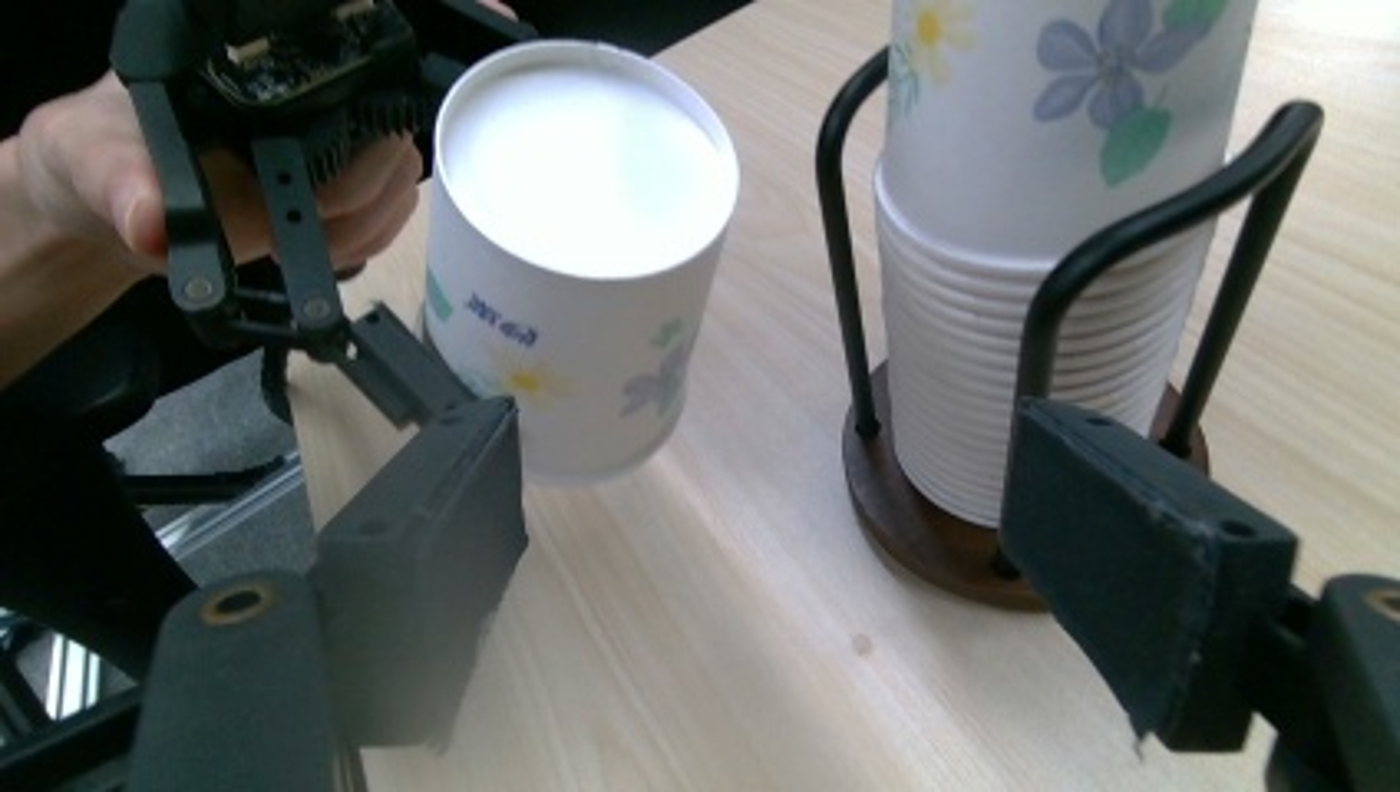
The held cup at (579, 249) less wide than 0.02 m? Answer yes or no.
no
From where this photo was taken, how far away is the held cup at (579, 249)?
117 mm
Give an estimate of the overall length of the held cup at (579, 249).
92 mm
